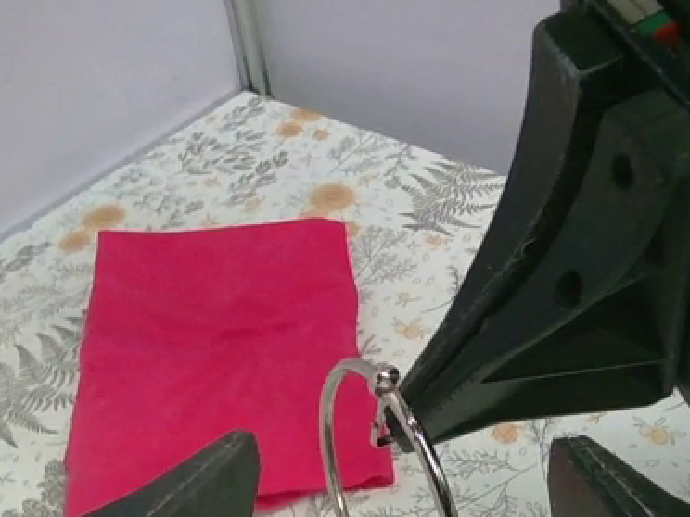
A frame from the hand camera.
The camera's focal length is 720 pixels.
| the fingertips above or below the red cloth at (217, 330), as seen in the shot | below |
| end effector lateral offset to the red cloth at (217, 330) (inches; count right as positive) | -5.9 |
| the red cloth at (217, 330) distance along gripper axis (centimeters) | 29.3 |
